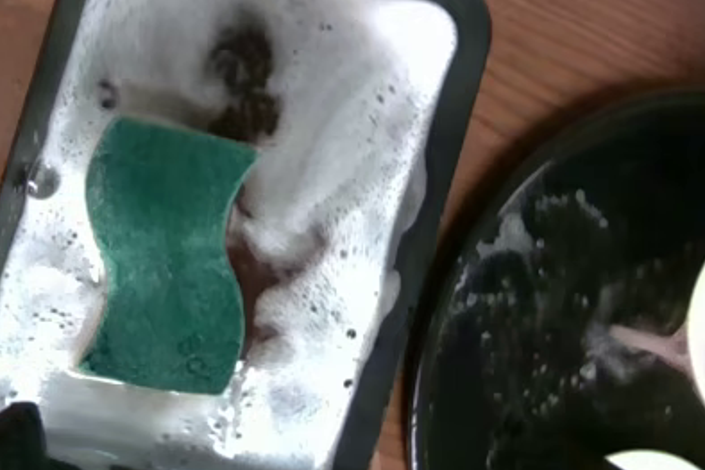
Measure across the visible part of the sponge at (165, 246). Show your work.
Real size ≈ 11.4 cm
Edges: (156, 389), (174, 127)
Apparent size = √((174 - 156)² + (389 - 127)²) = 263 px
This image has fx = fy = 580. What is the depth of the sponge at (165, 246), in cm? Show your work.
Distance = focal length × real size / apparent size = 580 × 11.4 / 263 = 25.1 cm
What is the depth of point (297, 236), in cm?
28.3
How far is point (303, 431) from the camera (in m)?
0.287
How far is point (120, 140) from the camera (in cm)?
25.0
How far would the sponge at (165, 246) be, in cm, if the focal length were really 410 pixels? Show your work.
Distance = focal length × real size / apparent size = 410 × 11.4 / 263 = 17.8 cm
